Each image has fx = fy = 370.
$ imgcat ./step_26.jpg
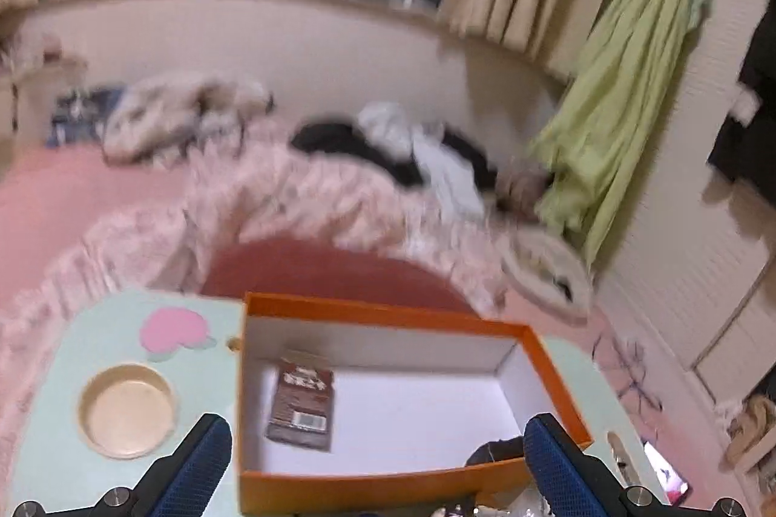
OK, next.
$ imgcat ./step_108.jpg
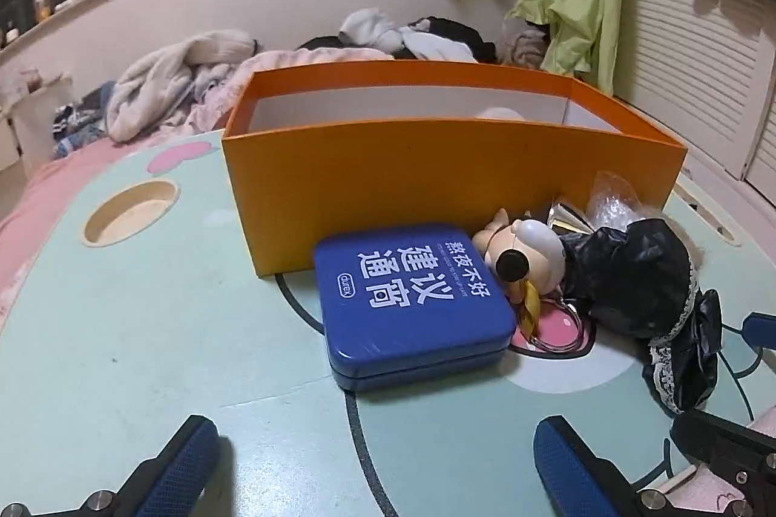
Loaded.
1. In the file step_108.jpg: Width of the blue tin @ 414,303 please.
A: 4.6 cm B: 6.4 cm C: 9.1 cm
B
